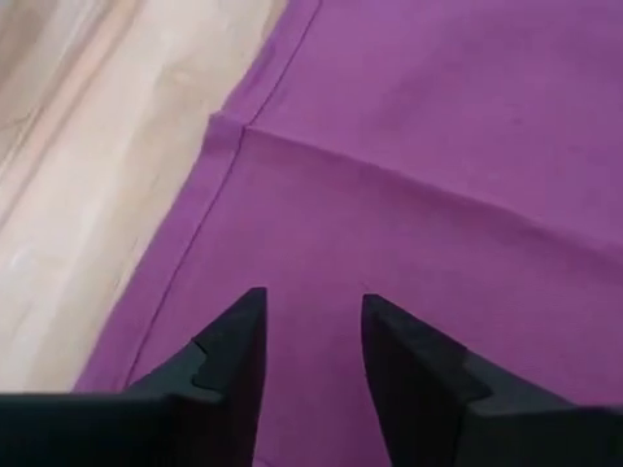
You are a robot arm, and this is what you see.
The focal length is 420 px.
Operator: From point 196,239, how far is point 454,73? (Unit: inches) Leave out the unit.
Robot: 4.6
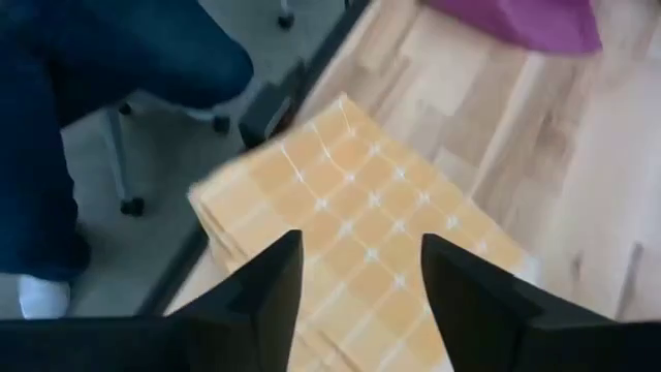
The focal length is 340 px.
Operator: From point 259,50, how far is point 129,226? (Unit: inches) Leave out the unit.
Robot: 30.2
